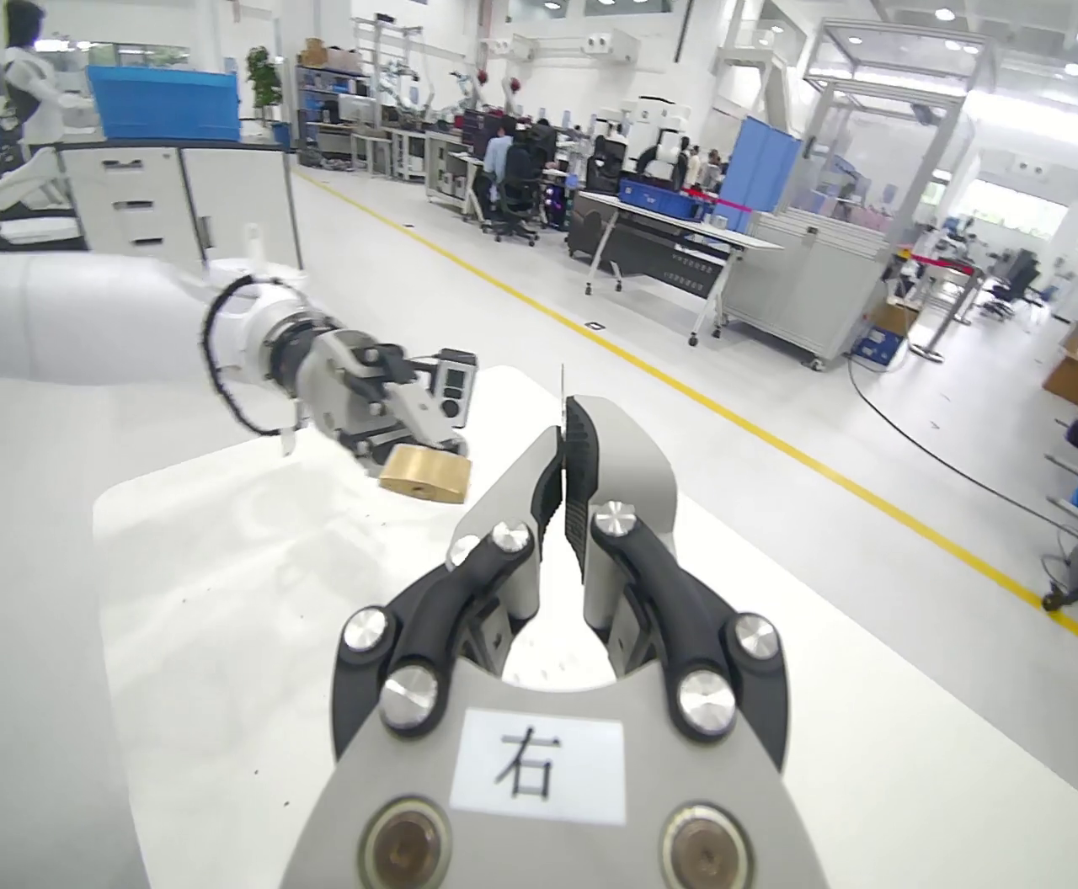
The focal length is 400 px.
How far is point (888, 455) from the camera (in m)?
2.07
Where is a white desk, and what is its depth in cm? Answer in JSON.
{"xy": [854, 719], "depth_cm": 33.9}
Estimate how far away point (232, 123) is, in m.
1.48
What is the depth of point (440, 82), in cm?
572.2
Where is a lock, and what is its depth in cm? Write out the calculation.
Location: (424, 476)
Endpoints: (385, 463), (468, 483)
Apparent size = sqrt((468 - 385)^2 + (483 - 463)^2) = 85 px
Physical size ≈ 4.5 cm
Distance = focal length * physical size / apparent size = 400 * 4.5 / 85 = 21.2 cm
